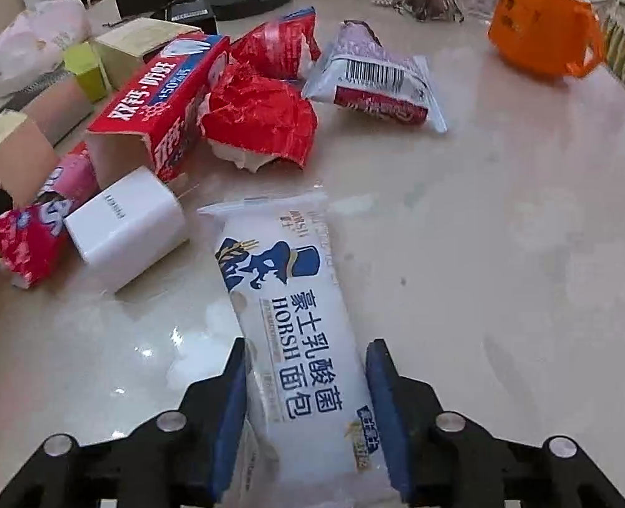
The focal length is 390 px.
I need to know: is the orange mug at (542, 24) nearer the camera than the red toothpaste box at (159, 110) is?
nope
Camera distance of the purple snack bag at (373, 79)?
192 mm
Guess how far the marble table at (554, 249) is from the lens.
156 mm
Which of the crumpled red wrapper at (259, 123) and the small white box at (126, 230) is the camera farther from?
the crumpled red wrapper
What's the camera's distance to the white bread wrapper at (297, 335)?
117 mm
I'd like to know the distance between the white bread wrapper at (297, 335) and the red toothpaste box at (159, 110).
113 mm
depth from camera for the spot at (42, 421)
113 mm
